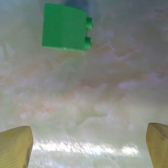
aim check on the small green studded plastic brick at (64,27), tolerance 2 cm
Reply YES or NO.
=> NO
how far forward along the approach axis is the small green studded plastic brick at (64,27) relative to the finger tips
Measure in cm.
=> 5.6 cm
